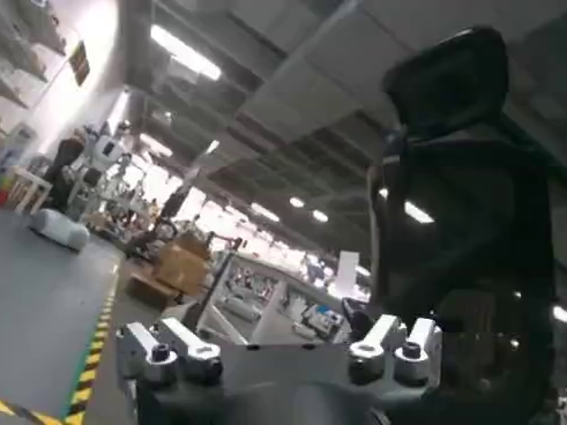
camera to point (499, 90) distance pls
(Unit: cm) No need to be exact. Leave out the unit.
67

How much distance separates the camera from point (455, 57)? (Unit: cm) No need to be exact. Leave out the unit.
68

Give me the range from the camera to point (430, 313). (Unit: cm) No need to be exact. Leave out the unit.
67

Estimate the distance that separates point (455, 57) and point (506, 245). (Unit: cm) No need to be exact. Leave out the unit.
33

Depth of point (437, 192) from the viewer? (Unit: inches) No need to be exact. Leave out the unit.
28

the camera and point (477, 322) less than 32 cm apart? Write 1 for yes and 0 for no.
0

